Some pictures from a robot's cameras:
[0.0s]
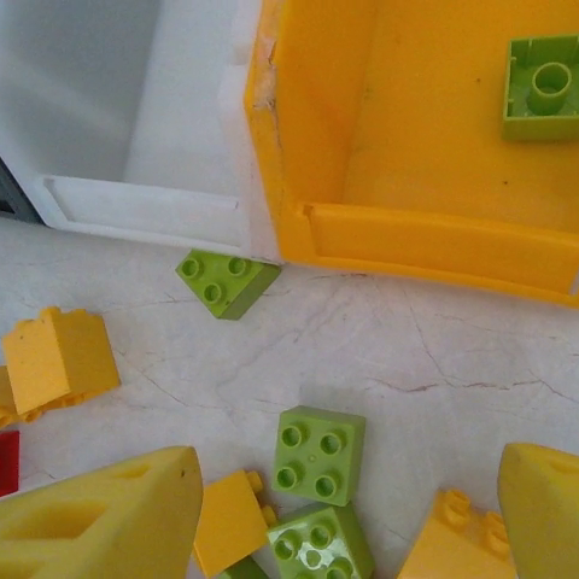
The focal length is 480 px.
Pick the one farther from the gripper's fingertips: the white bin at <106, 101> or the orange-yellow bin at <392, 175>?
white bin
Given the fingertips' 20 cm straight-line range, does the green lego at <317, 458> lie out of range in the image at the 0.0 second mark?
no
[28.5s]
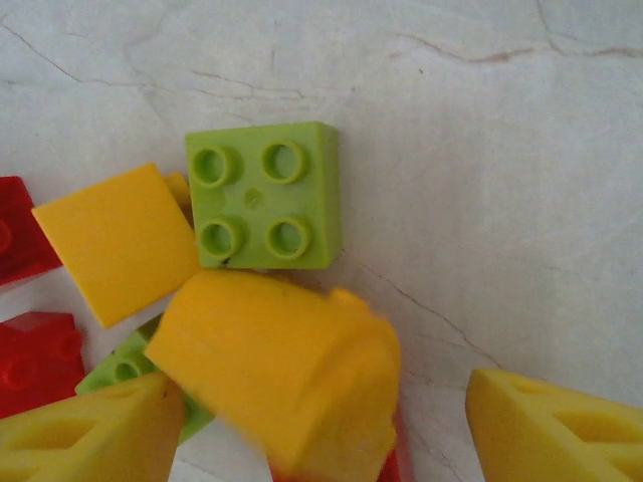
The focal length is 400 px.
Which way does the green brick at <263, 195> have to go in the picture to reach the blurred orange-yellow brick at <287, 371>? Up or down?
down
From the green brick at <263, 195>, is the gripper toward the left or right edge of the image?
right
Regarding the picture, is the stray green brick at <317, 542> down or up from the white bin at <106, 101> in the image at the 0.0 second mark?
down
